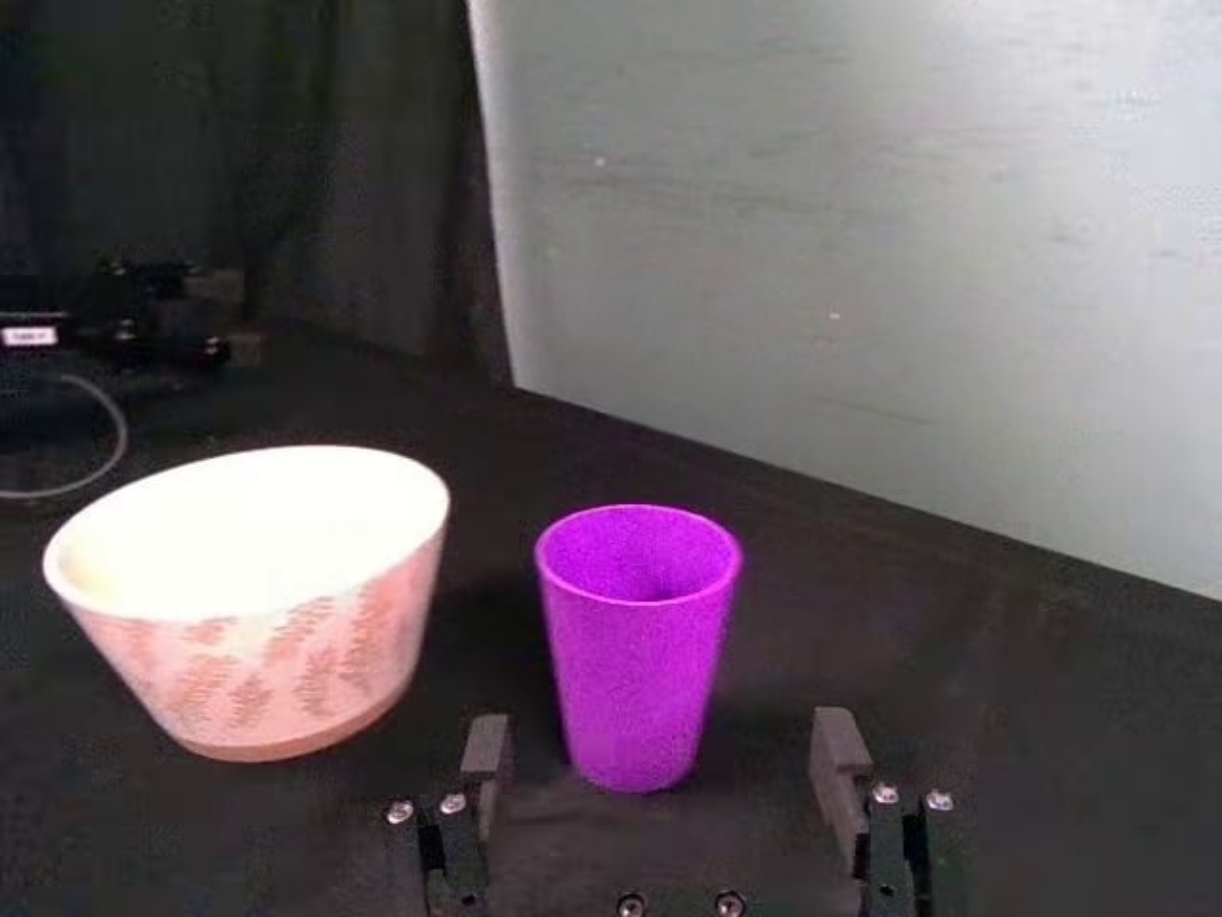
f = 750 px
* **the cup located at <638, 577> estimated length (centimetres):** 9.8
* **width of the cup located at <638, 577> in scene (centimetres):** 5.3
